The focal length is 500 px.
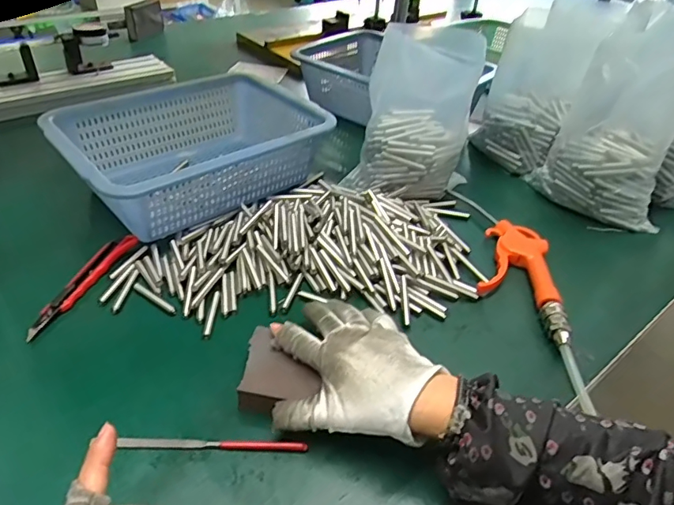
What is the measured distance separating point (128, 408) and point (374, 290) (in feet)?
0.83

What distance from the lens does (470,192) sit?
2.501ft

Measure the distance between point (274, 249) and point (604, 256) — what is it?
47.2 cm

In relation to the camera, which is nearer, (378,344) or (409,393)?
(409,393)

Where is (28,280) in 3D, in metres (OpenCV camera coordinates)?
(-0.537, 0.049, 0.865)

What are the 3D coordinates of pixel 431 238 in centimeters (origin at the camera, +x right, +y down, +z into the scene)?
(10.8, -1.6, 56.9)

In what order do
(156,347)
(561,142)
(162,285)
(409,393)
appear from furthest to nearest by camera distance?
(561,142)
(162,285)
(156,347)
(409,393)

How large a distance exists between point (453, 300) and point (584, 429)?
21.3 cm

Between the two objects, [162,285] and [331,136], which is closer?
[162,285]

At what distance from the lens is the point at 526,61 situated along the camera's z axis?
0.77 meters

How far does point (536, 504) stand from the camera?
0.33 m

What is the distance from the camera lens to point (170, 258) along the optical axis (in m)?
0.54

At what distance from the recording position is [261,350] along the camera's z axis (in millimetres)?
422

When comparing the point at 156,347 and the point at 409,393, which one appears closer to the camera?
the point at 409,393

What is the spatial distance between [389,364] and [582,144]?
467mm

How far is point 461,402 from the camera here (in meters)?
0.34

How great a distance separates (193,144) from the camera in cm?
74.1

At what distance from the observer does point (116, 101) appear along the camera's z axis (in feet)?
2.17

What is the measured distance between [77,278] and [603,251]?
66.7 cm

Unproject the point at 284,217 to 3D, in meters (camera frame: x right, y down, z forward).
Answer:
(-0.061, -0.041, 0.577)

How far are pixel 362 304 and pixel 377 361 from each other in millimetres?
144

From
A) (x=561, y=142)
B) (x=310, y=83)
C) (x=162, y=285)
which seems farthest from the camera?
(x=310, y=83)

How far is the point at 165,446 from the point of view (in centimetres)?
37.2
